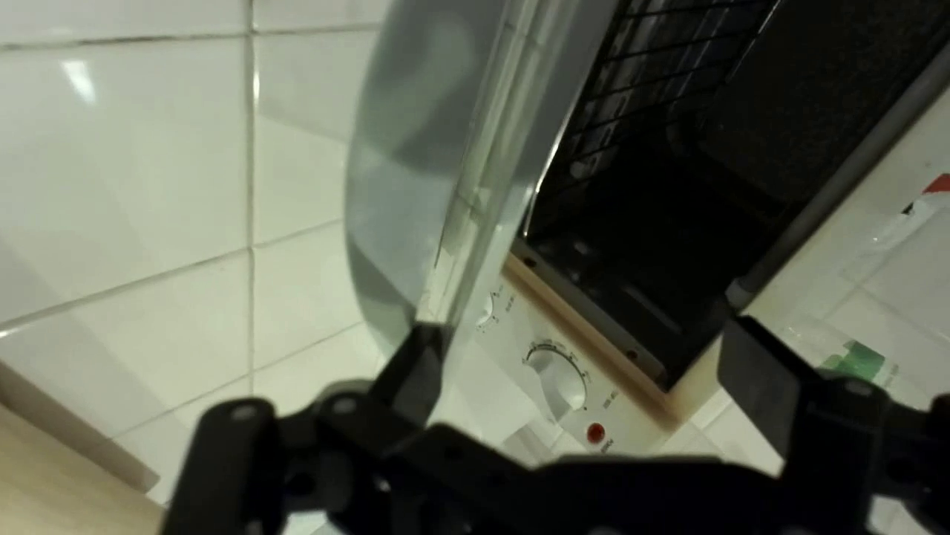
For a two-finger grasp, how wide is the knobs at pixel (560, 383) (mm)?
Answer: roughly 22 millimeters
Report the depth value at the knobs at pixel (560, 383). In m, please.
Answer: It's 0.296 meters away.
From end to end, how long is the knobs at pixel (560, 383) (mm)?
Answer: I'd say 40 millimeters.
